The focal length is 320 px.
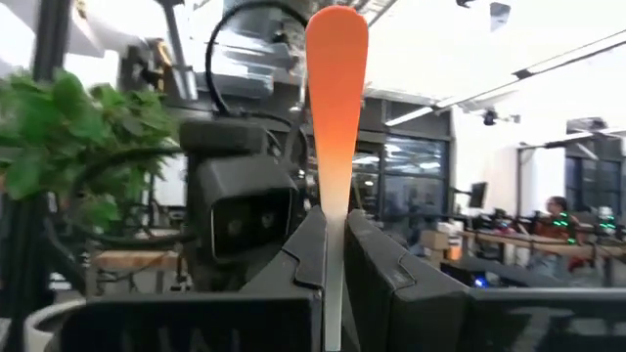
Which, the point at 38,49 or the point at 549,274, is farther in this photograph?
the point at 549,274

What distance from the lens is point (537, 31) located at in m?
2.361

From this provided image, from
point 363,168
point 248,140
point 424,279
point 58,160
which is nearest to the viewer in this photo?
point 424,279

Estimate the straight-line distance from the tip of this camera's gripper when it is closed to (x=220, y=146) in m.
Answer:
0.138

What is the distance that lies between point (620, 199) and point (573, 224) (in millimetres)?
2035

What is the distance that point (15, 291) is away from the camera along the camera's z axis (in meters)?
0.492

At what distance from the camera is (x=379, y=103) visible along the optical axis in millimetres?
4976

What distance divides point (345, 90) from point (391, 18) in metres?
3.132

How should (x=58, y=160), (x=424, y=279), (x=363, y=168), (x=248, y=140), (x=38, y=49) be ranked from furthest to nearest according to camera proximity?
1. (x=363, y=168)
2. (x=38, y=49)
3. (x=58, y=160)
4. (x=248, y=140)
5. (x=424, y=279)

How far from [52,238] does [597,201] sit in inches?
209.38

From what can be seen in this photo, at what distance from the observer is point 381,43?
3212mm

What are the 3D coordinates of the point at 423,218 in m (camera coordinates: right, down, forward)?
(1.764, 0.726, 5.002)

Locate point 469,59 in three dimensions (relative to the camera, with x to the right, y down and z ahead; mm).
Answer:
(1620, -1167, 3230)

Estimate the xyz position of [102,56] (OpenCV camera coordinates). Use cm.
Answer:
(-231.8, -128.9, 346.6)

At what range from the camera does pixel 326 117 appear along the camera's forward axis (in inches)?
3.25

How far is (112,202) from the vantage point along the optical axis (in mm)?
392

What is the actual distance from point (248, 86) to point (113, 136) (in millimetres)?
3545

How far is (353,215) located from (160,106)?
1.314 feet

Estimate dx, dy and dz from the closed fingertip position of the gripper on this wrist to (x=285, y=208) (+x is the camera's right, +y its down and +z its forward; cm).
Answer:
(-2.6, 0.2, 7.4)

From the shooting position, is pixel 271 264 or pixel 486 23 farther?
pixel 486 23

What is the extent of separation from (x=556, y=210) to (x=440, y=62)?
1877mm

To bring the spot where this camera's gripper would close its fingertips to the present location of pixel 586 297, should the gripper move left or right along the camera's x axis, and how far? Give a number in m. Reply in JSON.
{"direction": "right", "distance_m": 0.021}

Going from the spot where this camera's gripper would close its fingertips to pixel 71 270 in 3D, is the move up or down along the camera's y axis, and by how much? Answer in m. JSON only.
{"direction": "down", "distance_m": 0.145}

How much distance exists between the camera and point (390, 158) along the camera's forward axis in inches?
195.87

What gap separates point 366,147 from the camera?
4.941m

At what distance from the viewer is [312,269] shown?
0.219ft

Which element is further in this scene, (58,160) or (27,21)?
(27,21)
